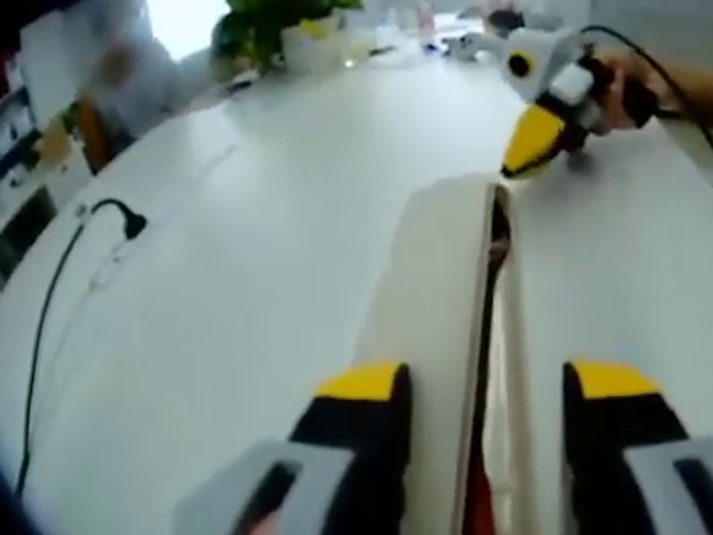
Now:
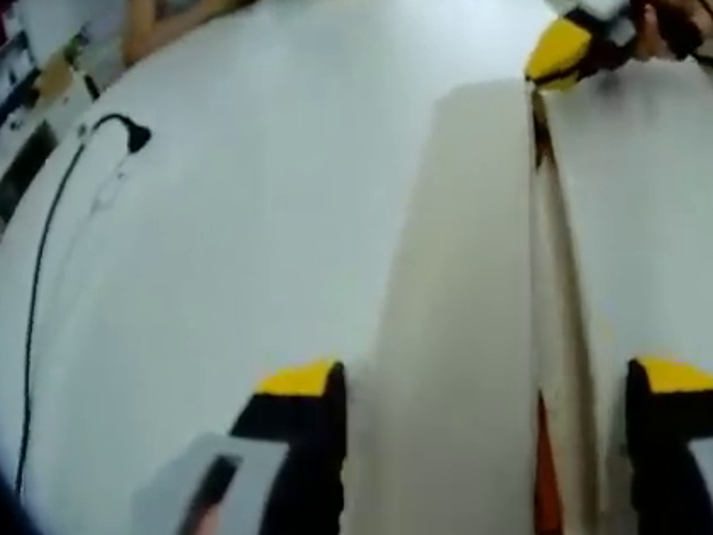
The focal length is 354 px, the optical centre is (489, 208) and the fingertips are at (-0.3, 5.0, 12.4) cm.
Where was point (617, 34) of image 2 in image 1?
[585, 118]
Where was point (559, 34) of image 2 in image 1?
[533, 124]
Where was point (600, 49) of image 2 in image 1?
[570, 135]
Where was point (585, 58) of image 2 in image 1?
[557, 145]
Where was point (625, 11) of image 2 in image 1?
[591, 91]
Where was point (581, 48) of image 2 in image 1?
[555, 136]
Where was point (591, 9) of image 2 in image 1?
[560, 94]
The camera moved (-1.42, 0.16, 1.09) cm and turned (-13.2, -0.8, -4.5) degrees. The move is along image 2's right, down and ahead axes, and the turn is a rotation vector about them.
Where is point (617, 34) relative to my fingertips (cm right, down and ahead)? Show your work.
Match in image 1: (585, 118)
Lens distortion: too large to triangulate
Depth ≈ 21.0 cm
Right of the camera ≈ 8.8 cm
Down from the camera ≈ -11.9 cm
Offset = (right, down, depth) - fingertips = (8.8, -11.9, 21.0) - (-0.3, 5.0, 12.4) = (9.1, -16.9, 8.6) cm
Between the fingers? no
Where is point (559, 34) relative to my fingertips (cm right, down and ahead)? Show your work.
Match in image 1: (533, 124)
Lens distortion: too large to triangulate
Depth ≈ 19.2 cm
Right of the camera ≈ 4.2 cm
Down from the camera ≈ -10.4 cm
Offset = (right, down, depth) - fingertips = (4.2, -10.4, 19.2) - (-0.3, 5.0, 12.4) = (4.5, -15.4, 6.8) cm
Between the fingers? no
